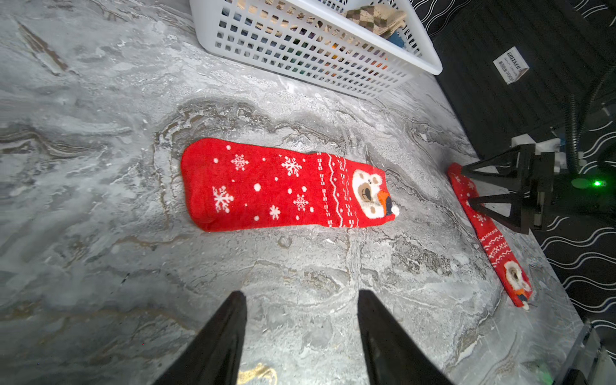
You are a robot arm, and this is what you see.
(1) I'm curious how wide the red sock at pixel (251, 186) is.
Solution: 80 mm.
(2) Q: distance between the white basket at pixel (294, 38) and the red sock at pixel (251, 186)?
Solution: 152 mm.
